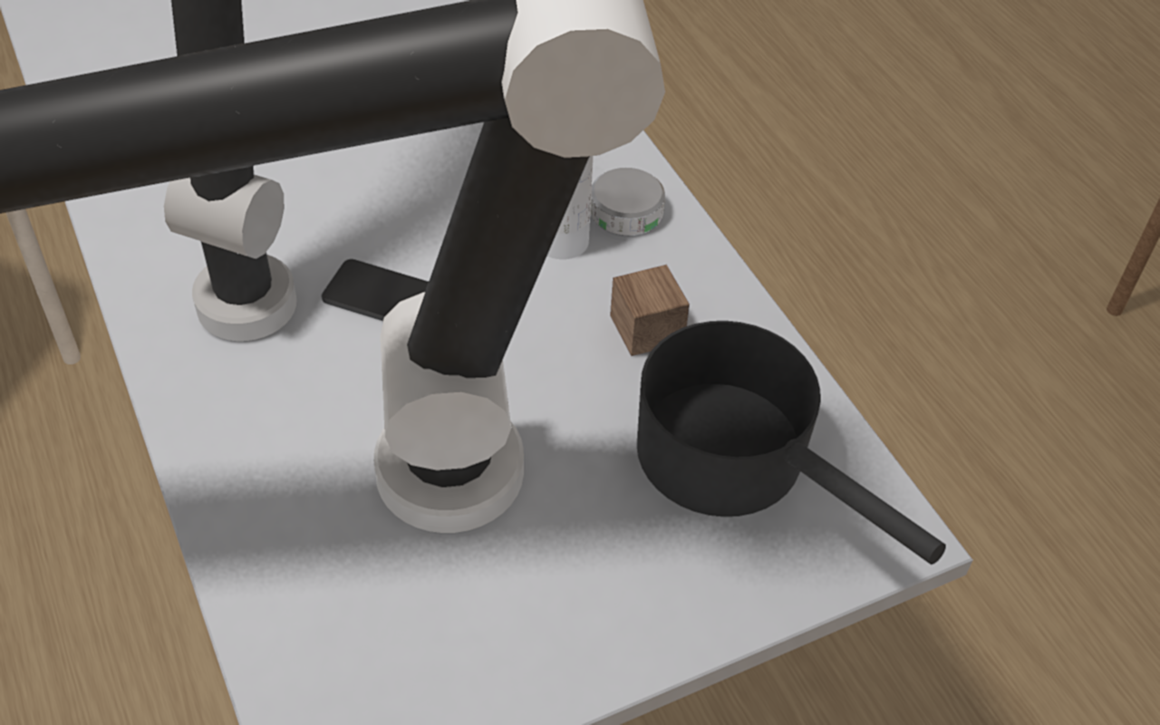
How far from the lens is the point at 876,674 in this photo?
193.5 centimetres

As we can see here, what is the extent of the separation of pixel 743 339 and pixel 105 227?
72.8cm

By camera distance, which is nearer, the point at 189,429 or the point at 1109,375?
the point at 189,429

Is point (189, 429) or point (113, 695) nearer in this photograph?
point (189, 429)

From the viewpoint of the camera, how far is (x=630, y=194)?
1530mm

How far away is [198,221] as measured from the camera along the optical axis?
4.283 feet

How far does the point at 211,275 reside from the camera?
1.379 meters

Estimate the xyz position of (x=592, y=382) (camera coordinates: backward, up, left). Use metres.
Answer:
(-1.393, -0.021, -0.013)

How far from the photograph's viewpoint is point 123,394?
2.221 m

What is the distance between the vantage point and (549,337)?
1.431 metres

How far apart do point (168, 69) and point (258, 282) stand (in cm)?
48.5

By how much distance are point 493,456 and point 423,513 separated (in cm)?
8.9

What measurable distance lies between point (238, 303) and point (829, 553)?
0.646m

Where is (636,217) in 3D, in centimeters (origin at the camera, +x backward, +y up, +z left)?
(-151.1, 16.1, -6.3)

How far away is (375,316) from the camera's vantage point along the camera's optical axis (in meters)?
1.435

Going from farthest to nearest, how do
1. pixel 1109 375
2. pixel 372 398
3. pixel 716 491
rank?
pixel 1109 375 → pixel 372 398 → pixel 716 491

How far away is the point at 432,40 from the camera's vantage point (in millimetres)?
910

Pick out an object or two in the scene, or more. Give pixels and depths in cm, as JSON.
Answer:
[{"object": "cube", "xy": [647, 307], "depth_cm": 138.1}]
